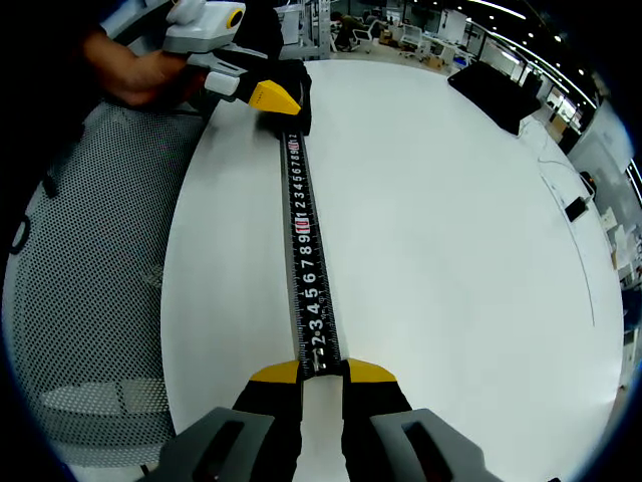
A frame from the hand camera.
Q: open gripper how much for the tape measure at (319,355) (meters)? Round it.
A: 0.02
Q: Tell me the distance from the camera to the tape measure at (319,355). Report lengths in meters. Round it.
A: 0.11
